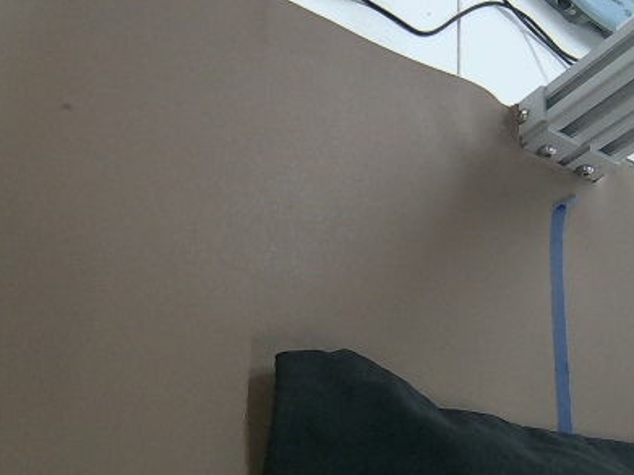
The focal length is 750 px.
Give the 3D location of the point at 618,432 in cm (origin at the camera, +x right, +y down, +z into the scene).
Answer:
(16.8, 10.8, 40.9)

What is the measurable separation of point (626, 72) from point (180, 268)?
0.839ft

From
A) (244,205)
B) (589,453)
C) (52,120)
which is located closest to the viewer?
(52,120)

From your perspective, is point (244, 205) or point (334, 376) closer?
point (334, 376)

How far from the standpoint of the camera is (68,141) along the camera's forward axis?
0.32m

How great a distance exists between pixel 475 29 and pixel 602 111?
0.888 feet

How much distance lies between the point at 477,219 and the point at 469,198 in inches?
0.51

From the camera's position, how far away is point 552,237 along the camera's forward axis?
446 millimetres

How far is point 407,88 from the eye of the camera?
435 mm

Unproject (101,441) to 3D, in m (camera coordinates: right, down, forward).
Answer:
(-0.079, 0.075, 0.274)

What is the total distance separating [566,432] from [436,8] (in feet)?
1.32

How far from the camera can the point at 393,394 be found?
33.7cm

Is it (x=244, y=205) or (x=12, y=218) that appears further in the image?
(x=244, y=205)

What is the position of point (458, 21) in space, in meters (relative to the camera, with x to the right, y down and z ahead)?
(0.122, -0.186, 0.667)

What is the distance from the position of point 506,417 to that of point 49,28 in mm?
281

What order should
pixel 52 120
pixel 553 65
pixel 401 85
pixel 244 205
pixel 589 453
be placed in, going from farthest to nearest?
1. pixel 553 65
2. pixel 401 85
3. pixel 589 453
4. pixel 244 205
5. pixel 52 120

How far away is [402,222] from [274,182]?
0.07 meters

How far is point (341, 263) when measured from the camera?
0.36m

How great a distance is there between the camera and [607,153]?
1.509 ft

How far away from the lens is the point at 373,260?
14.68 inches

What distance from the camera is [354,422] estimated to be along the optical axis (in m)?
0.32

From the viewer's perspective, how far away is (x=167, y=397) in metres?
0.29
